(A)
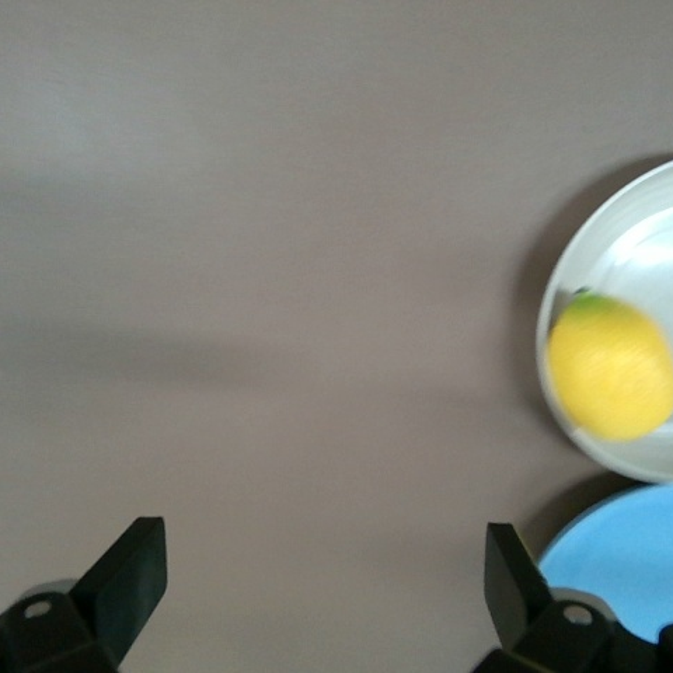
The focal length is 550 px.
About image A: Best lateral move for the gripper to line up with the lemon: right.
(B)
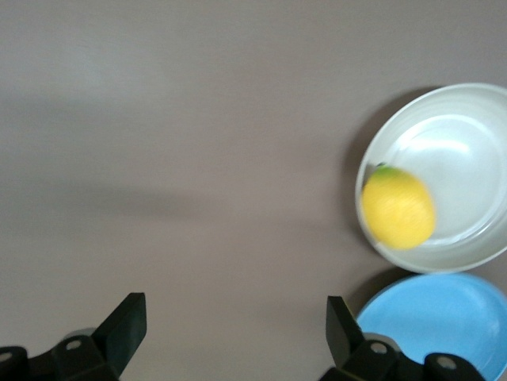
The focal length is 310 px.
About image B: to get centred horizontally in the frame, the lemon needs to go left.
